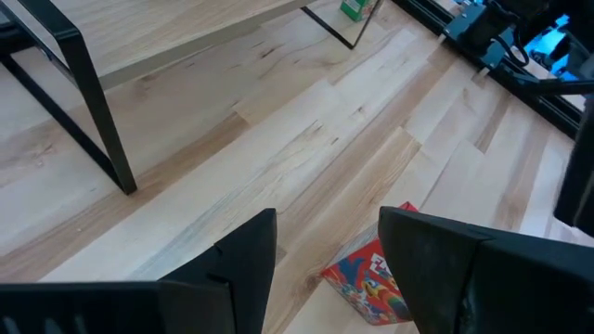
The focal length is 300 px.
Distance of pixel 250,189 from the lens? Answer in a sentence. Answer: Pixel 250,189 sits about 328mm away.
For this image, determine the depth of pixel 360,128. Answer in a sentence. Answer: It's 423mm away.
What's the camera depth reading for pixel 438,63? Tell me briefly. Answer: Around 572mm.
